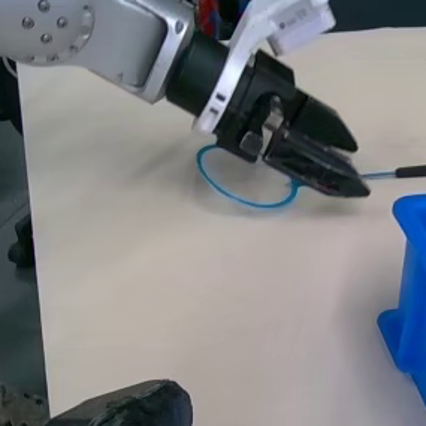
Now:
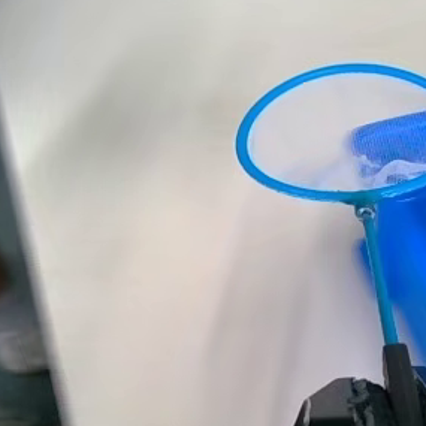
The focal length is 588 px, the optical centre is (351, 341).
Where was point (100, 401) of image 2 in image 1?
out of view
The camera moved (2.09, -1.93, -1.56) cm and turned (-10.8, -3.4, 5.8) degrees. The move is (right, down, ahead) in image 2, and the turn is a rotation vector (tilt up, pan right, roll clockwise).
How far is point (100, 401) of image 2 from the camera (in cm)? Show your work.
Same point in image 1: out of view, so can't triangulate
Depth ~ 30.2 cm
